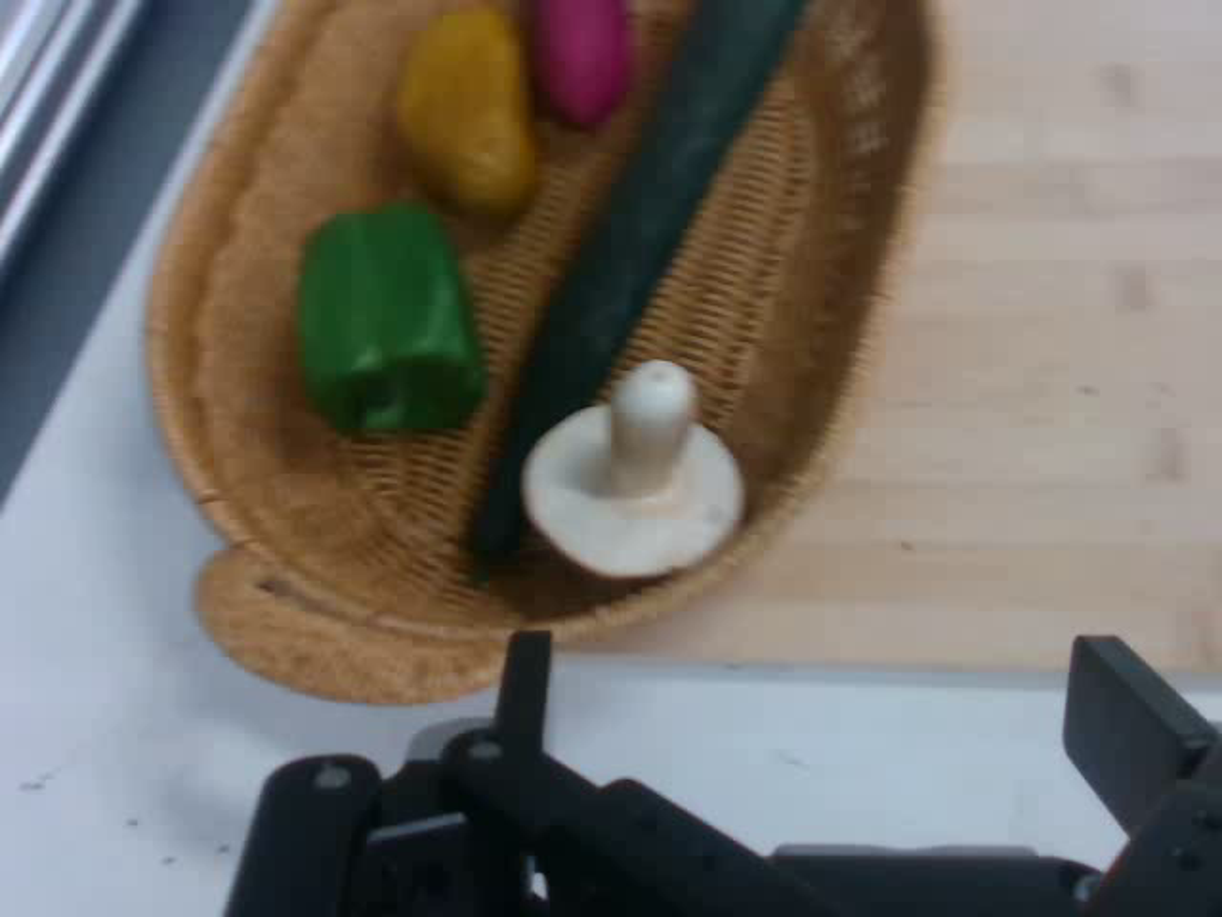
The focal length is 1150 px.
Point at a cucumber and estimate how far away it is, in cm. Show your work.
Location: (640, 237)
Endpoints: (578, 248), (658, 289)
Size in pixels = sqrt((658 - 578)^2 + (289 - 248)^2) = 90 px
Real size ≈ 3.4 cm
Distance from the camera = focal length * real size / size in pixels = 1150 * 3.4 / 90 = 43.4 cm
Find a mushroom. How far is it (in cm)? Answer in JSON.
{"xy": [634, 497], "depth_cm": 40.4}
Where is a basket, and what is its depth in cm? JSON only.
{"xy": [327, 633], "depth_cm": 39.9}
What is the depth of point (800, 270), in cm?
47.5
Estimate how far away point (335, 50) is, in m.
0.49
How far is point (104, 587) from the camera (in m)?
0.49
